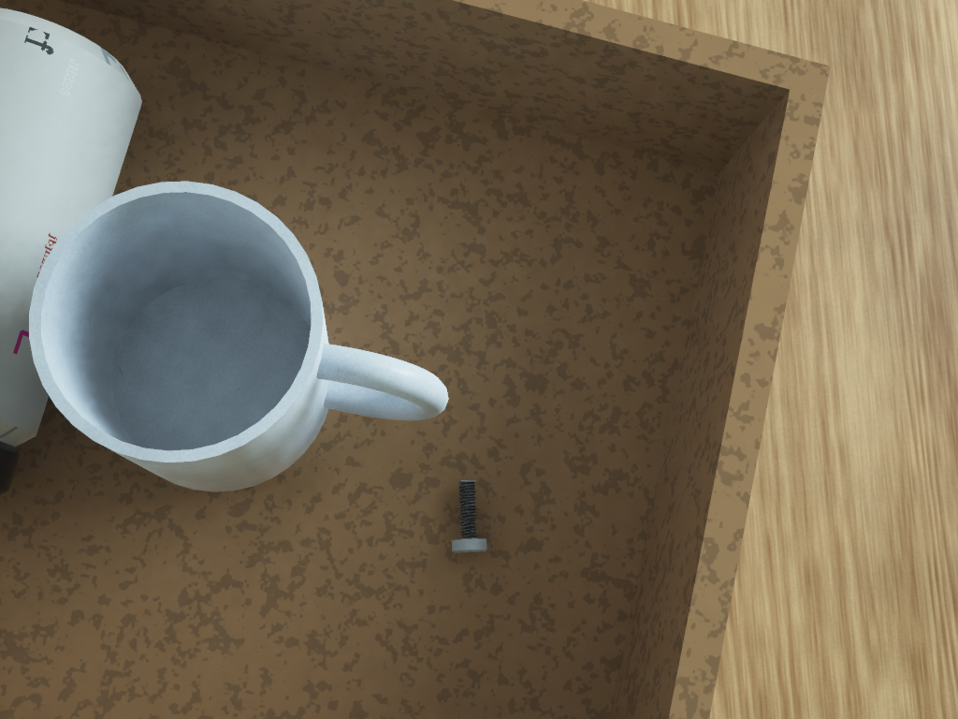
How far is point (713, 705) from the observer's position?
38.9cm

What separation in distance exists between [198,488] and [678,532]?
0.494 ft

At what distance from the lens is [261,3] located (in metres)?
0.378

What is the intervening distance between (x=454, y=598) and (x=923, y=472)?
0.557 ft

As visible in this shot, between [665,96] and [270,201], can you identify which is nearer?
[665,96]

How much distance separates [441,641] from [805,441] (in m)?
0.143

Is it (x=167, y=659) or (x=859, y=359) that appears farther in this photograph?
(x=859, y=359)

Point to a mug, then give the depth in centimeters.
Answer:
[201, 339], 39.0 centimeters

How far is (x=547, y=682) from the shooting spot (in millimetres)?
383

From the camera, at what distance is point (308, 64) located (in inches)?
16.32

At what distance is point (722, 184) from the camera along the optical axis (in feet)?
1.352

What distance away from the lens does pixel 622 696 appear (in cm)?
37.1

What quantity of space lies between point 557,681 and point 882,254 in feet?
0.627

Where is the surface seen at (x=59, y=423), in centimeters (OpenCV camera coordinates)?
(-13.7, 2.1, 38.4)

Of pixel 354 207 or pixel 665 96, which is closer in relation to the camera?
pixel 665 96

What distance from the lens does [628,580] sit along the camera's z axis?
0.391 m

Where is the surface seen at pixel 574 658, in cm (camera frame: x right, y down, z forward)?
(3.1, 9.8, 38.5)

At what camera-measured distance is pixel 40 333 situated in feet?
0.981
